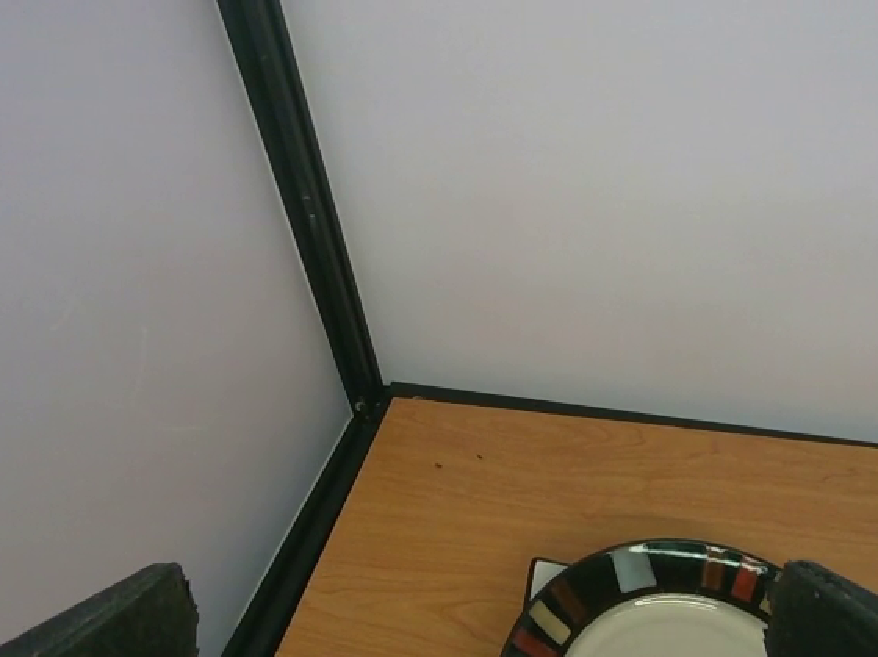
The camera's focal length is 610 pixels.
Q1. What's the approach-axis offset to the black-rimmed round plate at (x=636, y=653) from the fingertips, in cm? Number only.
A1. 19.0

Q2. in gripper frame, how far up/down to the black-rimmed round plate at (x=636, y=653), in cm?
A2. down: 23.0

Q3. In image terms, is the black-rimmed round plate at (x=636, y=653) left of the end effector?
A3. nope

